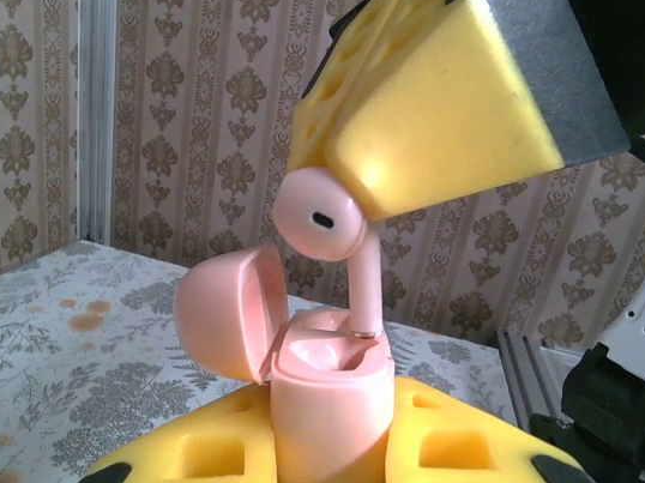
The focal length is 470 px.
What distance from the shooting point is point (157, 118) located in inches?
30.60

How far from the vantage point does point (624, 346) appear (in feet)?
1.286

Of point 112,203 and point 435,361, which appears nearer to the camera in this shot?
point 435,361

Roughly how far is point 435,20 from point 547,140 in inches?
1.06

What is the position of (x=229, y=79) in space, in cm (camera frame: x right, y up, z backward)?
(-14.7, 25.6, -73.2)

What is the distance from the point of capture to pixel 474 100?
0.073 m

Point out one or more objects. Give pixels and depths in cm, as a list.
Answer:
- charging case (331, 408): 6.7 cm
- earbud (327, 218): 7.7 cm

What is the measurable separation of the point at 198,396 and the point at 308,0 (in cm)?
55.6

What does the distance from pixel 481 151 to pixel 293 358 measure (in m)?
0.045

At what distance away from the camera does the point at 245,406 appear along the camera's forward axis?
80 millimetres

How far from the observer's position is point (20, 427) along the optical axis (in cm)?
41.3

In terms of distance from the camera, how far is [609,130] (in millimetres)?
92

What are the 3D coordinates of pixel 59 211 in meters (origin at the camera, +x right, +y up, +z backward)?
(-0.446, 0.051, -0.783)

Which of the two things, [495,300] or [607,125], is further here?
[495,300]

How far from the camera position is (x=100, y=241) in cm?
85.4

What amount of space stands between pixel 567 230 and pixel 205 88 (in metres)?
0.599

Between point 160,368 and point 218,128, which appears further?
point 218,128

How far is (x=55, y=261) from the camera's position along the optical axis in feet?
2.337
